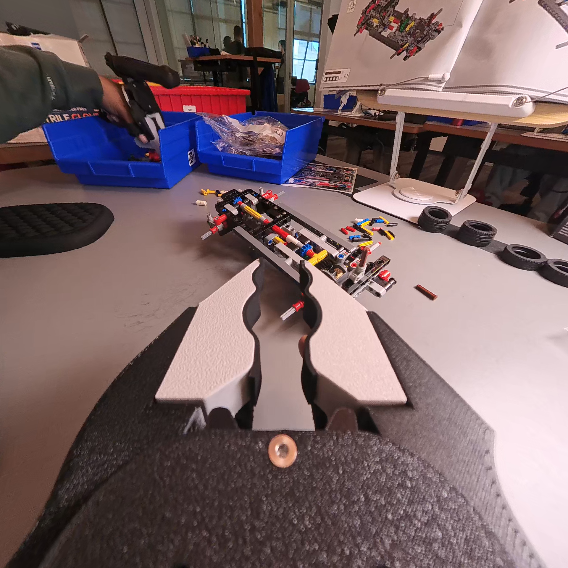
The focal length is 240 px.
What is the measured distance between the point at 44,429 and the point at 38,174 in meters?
0.635

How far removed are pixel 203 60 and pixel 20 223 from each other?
3.775m

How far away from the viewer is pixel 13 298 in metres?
0.241

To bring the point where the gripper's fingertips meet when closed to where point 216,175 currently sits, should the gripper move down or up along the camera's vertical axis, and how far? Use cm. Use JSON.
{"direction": "up", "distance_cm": 23.8}

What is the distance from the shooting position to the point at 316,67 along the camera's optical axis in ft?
15.084

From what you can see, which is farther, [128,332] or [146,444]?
[128,332]

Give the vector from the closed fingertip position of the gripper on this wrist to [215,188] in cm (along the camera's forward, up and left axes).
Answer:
(34.3, 18.4, 14.3)

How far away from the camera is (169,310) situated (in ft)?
0.770

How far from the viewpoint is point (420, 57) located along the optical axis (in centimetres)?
35.6

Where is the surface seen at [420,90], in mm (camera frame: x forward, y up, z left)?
(365, 296, -209)

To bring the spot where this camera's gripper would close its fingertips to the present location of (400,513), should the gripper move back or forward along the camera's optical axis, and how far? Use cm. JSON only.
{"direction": "back", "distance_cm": 11.1}

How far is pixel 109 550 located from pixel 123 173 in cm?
55.4

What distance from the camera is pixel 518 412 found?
0.560 ft

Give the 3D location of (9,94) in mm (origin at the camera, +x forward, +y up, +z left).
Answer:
(358, 285, 413)

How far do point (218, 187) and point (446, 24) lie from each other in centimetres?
42.9

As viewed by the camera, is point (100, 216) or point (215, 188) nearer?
point (100, 216)

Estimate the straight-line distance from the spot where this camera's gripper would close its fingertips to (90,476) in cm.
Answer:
12.3

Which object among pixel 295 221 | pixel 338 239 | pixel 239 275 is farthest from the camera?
pixel 295 221

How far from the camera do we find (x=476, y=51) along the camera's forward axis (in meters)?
0.317

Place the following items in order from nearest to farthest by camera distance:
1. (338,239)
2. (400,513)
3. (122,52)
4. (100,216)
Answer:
(400,513), (338,239), (100,216), (122,52)

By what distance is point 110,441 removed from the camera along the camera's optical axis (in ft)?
0.178

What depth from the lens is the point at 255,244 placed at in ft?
0.819

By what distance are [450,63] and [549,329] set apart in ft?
1.211

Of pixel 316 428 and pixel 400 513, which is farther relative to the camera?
pixel 316 428

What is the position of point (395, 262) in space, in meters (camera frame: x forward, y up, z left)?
(0.310, 0.028, -0.145)

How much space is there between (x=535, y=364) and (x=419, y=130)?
170.1 cm

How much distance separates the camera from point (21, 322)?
0.718 feet
